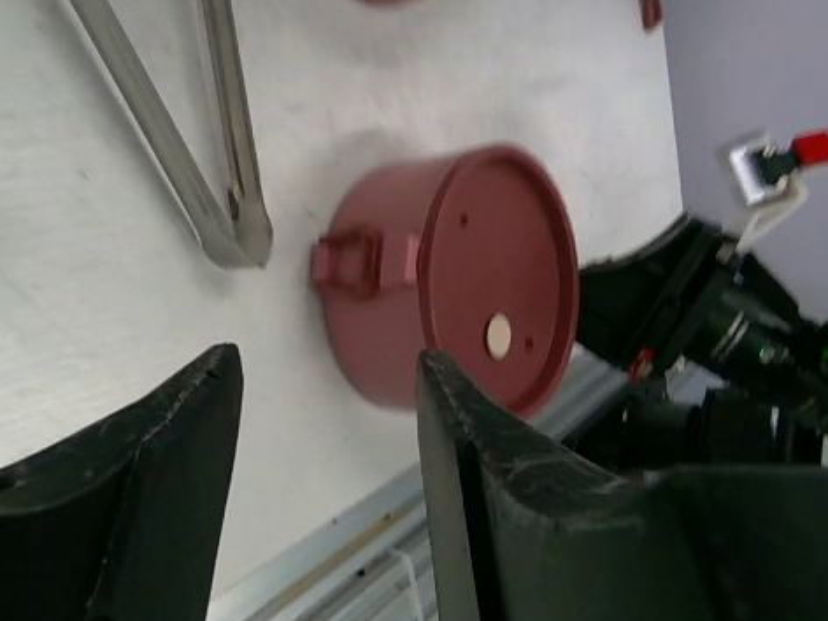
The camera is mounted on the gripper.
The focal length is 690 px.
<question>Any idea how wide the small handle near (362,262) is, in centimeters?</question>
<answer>3.3 centimetres.</answer>
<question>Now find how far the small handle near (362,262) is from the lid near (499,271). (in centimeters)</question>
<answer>8.8 centimetres.</answer>
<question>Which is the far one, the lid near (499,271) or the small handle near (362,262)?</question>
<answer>The lid.</answer>
